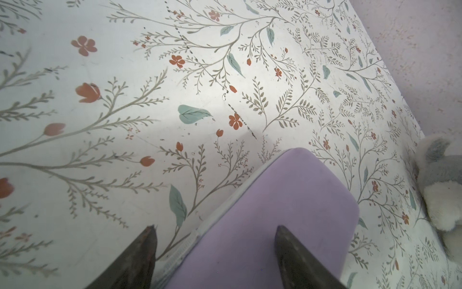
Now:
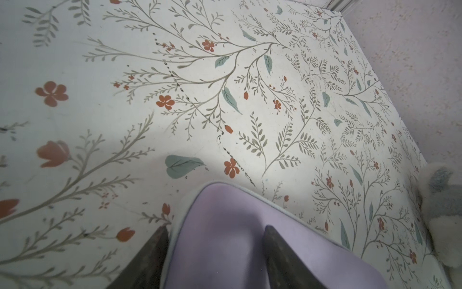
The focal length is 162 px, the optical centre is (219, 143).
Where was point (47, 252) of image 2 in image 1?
[88, 165]
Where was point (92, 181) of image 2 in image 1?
[119, 117]
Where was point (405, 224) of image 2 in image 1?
[399, 190]
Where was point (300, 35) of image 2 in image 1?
[302, 11]
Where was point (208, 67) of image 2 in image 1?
[214, 34]
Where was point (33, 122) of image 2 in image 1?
[71, 67]
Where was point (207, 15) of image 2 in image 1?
out of view
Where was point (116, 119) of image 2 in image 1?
[136, 71]
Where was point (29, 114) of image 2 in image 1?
[68, 60]
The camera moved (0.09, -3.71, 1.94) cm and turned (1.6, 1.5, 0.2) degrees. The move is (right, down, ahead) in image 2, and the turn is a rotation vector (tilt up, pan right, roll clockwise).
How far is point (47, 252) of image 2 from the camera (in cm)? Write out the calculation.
Match in image 1: (88, 165)
Lens distortion: small, but non-square pixels can throw off triangulation
Depth by eye ~ 8.5 cm
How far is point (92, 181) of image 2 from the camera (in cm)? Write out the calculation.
Match in image 1: (119, 117)
Lens distortion: small
Corrected for the turn = (119, 117) rotated by (-1.6, -1.5, -0.2) degrees = (113, 122)
Parallax in y = 122 - 181 = -59 px
Pixels from centre = 122 - 143 = -21 px
Depth = (focal length * move down - pixels from centre * move ahead) / parallax = (162 * (-3.71) - (-21) * 1.94) / (-59) = (-601.02 - (-40.74)) / (-59) = -560.28 / (-59) = 9.5 cm
